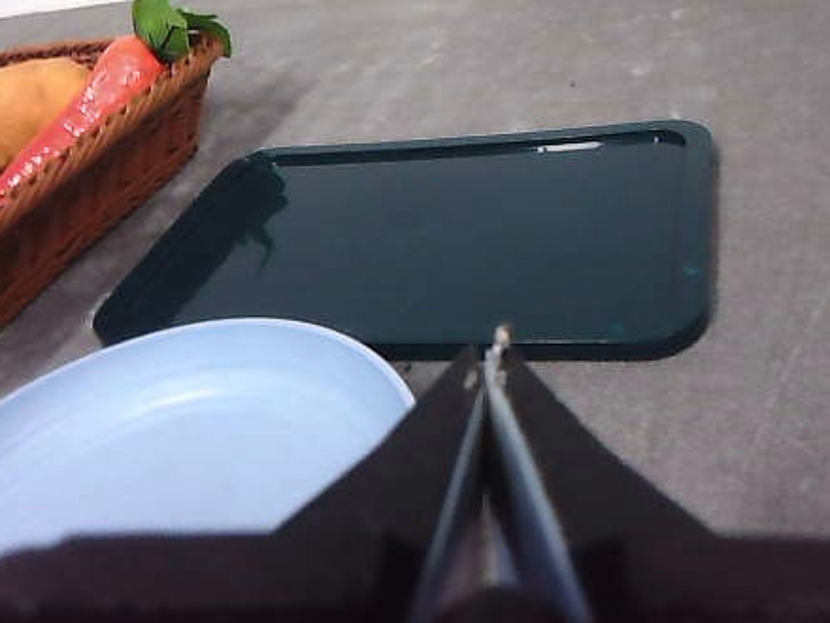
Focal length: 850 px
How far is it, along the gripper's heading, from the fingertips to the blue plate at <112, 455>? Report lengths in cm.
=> about 15.1 cm
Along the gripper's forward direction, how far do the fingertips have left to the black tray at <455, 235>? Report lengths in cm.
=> about 25.0 cm
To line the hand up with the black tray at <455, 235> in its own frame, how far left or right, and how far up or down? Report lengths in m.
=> left 0.015 m and down 0.080 m
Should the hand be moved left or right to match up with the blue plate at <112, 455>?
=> left
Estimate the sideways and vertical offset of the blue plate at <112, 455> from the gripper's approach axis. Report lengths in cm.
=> left 13.6 cm and down 12.4 cm
